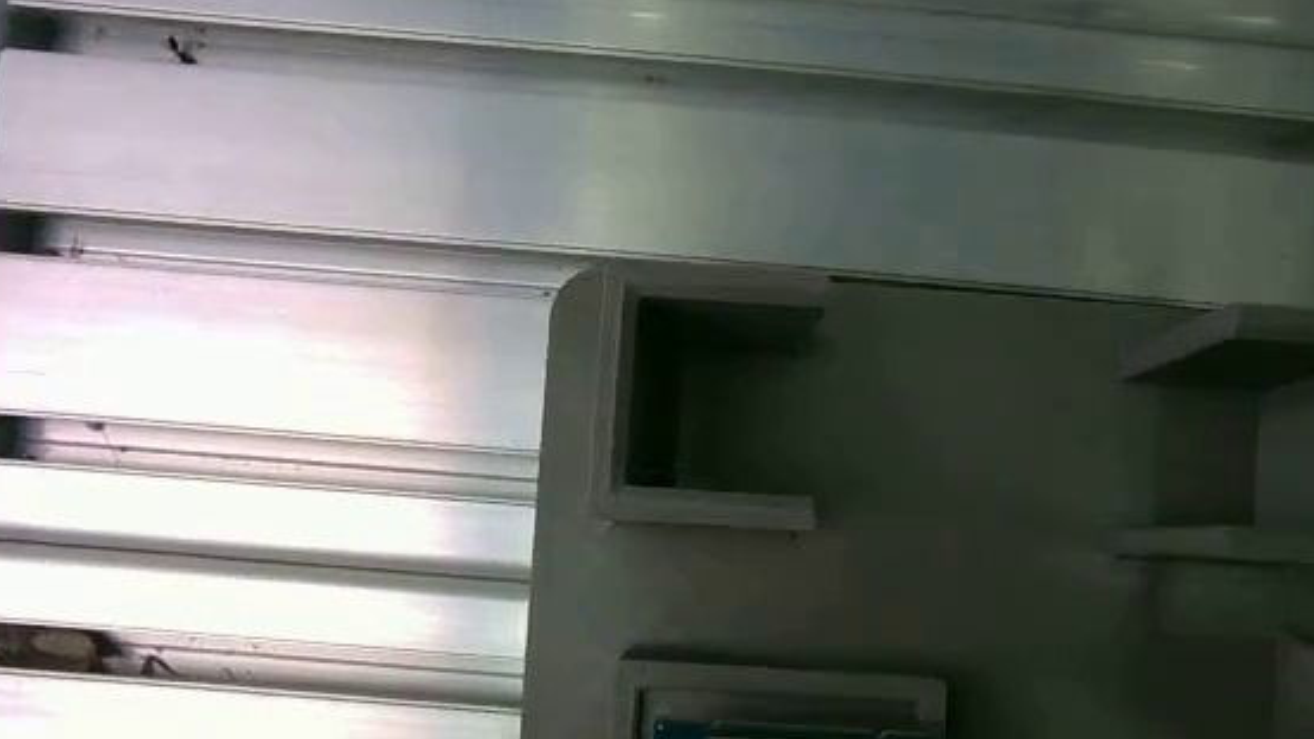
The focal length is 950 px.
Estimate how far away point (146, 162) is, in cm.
18.0
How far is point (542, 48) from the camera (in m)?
0.182
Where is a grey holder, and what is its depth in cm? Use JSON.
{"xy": [1303, 419], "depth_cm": 16.1}
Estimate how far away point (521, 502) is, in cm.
18.0
